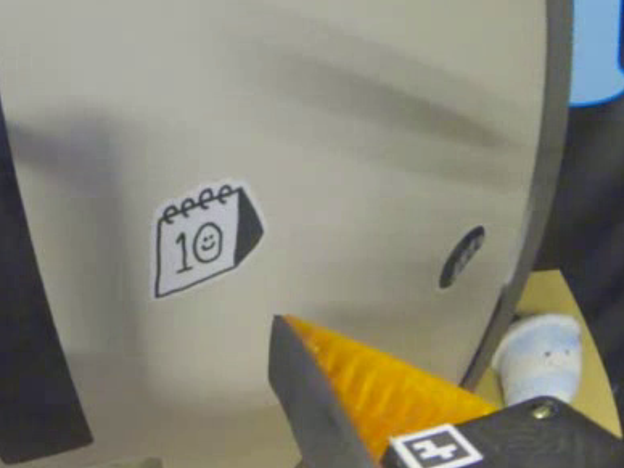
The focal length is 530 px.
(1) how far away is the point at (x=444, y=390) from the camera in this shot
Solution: 12.4 centimetres.
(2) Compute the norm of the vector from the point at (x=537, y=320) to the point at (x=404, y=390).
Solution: 53.7 centimetres.
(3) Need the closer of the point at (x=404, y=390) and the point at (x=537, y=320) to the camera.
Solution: The point at (x=404, y=390).
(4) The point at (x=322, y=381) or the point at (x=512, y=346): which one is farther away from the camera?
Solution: The point at (x=512, y=346).
